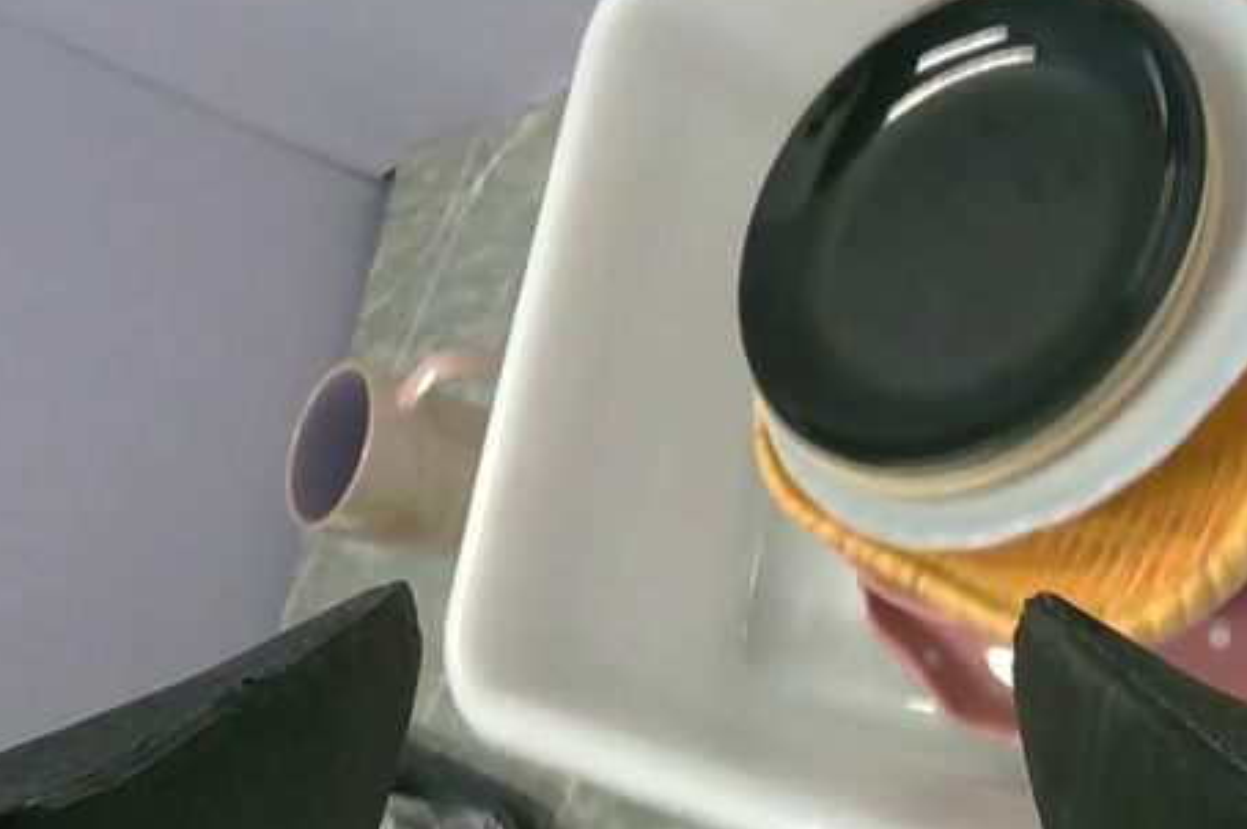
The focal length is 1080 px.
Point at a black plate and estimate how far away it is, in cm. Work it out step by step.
Position in the image: (979, 212)
Endpoints: (780, 417), (1166, 30)
Span in the image = √((1166 - 780)² + (417 - 30)²) = 547 px
True span ≈ 14.5 cm
Distance = focal length · true span / span in the image = 1080 · 14.5 / 547 = 28.6 cm
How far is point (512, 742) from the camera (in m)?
0.366
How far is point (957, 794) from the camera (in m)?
0.298
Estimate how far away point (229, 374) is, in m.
0.799
